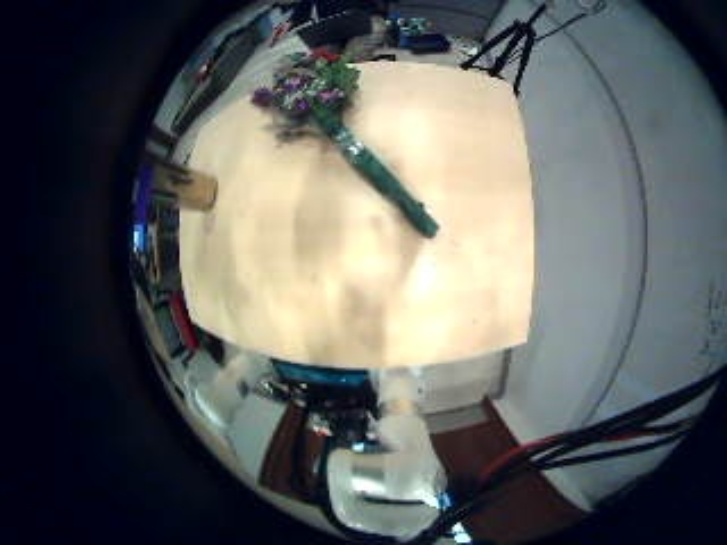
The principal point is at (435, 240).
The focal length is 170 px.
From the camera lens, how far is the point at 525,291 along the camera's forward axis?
1.281ft

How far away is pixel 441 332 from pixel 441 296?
0.085 meters

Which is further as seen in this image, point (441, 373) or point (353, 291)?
point (441, 373)

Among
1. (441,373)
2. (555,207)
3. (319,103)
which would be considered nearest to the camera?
(319,103)

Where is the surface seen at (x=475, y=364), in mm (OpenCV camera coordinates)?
(308, 977, 1131)

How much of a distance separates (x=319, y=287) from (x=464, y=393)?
154.0 cm

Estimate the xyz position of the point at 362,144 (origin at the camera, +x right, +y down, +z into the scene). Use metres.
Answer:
(-0.125, -0.162, 0.250)

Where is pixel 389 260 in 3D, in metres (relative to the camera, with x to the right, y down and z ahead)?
(-0.091, 0.039, 0.323)

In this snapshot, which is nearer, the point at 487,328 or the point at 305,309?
the point at 305,309

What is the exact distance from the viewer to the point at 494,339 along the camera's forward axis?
37.2 cm

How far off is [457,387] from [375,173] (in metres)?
1.579

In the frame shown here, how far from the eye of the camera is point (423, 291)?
336mm

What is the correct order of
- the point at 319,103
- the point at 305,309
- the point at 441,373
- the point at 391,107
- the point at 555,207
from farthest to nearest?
the point at 441,373
the point at 555,207
the point at 391,107
the point at 305,309
the point at 319,103

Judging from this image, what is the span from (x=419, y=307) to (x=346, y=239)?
199mm

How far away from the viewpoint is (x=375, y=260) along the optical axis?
0.317 metres

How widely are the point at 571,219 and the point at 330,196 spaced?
3.125 ft

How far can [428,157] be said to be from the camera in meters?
0.336

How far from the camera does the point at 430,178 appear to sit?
1.109 ft

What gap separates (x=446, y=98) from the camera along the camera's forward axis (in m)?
0.343

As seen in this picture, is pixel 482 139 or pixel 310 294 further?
pixel 482 139

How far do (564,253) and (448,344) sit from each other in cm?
75.2

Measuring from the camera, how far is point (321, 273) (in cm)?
29.5

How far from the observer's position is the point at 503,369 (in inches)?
46.38
